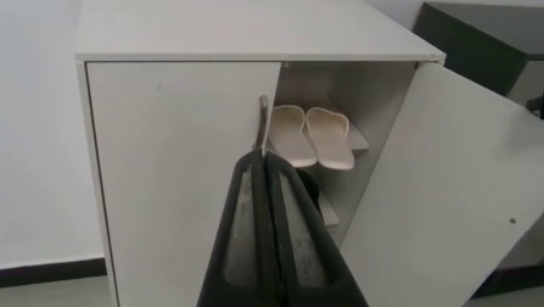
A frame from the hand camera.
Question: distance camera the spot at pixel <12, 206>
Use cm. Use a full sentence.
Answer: Looking through the camera, the spot at pixel <12, 206> is about 94.4 cm away.

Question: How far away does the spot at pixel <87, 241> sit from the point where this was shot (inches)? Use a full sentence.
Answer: From the lens, the spot at pixel <87, 241> is about 42.9 in away.

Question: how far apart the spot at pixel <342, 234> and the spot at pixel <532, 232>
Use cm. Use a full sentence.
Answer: Between the spot at pixel <342, 234> and the spot at pixel <532, 232>, the distance is 59.6 cm.

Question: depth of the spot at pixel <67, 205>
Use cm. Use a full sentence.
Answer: Seen from the camera, the spot at pixel <67, 205> lies at a depth of 99.6 cm.

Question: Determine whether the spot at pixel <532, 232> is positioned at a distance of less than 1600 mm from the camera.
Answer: Yes.

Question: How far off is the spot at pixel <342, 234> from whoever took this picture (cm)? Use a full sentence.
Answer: The camera sees the spot at pixel <342, 234> at a depth of 100.4 cm.

